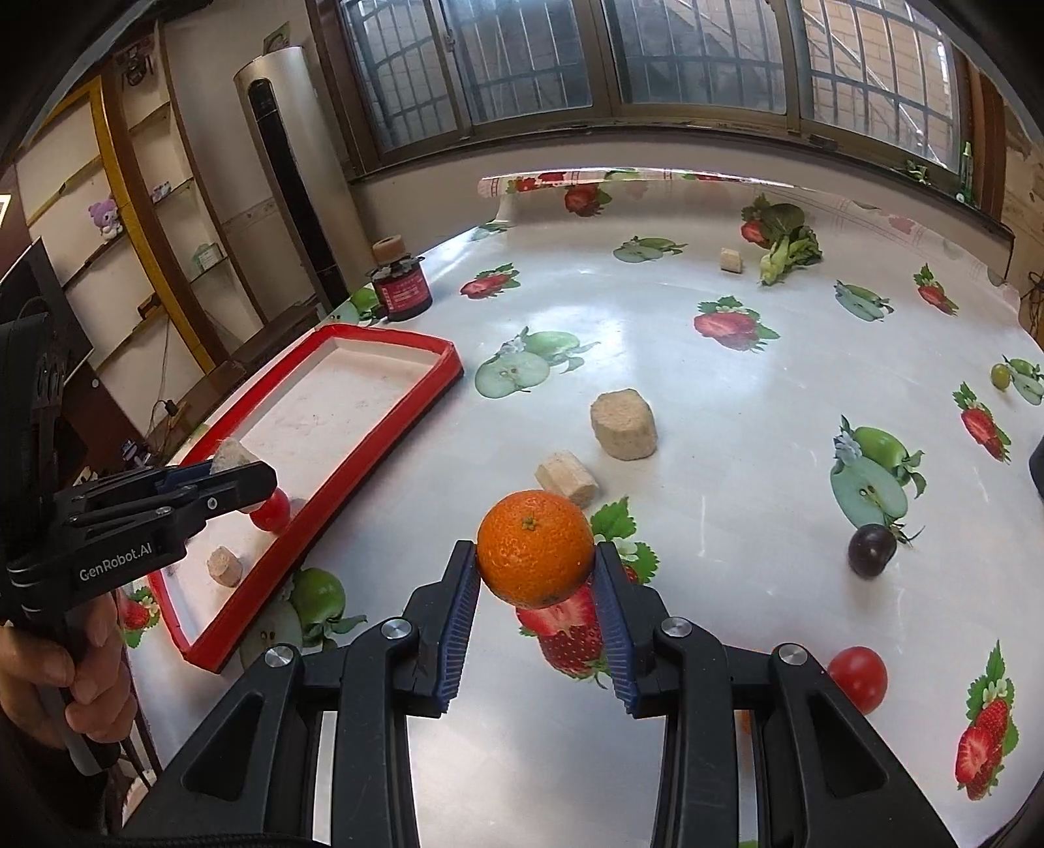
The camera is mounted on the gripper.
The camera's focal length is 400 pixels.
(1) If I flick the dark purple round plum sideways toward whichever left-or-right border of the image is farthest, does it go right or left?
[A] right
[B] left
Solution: [B] left
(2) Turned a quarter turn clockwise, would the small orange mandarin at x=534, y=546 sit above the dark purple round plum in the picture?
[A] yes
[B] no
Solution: [A] yes
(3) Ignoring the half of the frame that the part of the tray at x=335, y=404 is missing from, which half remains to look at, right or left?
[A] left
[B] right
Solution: [A] left
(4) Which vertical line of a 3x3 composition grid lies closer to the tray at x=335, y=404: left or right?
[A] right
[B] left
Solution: [B] left
